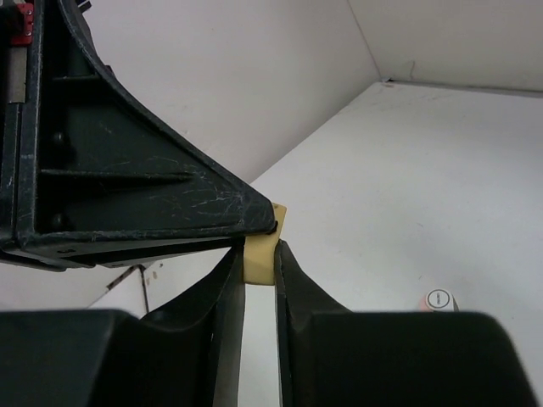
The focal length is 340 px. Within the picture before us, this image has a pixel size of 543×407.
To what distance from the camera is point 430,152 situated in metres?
0.529

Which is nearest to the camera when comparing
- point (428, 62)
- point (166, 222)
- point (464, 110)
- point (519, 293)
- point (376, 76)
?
point (166, 222)

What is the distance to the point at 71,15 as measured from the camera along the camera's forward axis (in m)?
0.121

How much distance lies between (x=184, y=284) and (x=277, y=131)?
39.8 centimetres

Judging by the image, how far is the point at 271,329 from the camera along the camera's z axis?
0.449 metres

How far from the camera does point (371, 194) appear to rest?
533mm

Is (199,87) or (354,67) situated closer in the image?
(199,87)

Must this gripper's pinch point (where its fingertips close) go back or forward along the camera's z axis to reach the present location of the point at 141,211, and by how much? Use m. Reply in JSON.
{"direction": "back", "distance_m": 0.029}

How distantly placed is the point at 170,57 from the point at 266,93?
0.695 feet

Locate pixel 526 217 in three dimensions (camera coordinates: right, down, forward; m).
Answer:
(0.285, 0.013, 0.373)

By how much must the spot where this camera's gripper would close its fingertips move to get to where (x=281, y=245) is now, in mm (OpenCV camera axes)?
(8, -3, -16)

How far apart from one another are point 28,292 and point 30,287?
0.51 inches

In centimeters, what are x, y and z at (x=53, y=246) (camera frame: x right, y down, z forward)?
(-6.7, 1.2, 10.2)

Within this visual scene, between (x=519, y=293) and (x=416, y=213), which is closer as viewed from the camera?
(x=519, y=293)

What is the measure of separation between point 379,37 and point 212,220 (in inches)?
30.14

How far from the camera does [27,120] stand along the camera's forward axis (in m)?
0.108

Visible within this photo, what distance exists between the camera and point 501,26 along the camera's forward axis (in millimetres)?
500

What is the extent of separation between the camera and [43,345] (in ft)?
0.103

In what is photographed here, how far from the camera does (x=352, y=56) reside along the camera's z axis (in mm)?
788

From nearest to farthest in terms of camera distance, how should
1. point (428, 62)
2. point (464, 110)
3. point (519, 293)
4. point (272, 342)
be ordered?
point (519, 293), point (272, 342), point (464, 110), point (428, 62)

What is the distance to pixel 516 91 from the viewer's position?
0.536 metres

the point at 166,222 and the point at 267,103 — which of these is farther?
the point at 267,103

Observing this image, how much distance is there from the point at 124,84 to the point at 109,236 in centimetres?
61.9

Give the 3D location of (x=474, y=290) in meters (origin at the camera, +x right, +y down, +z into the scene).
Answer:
(0.212, 0.089, 0.348)

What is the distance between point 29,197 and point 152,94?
615 millimetres

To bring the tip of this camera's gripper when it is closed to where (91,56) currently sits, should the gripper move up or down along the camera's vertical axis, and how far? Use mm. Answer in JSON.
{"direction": "up", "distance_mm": 74}

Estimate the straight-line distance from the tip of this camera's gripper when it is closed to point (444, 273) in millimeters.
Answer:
310
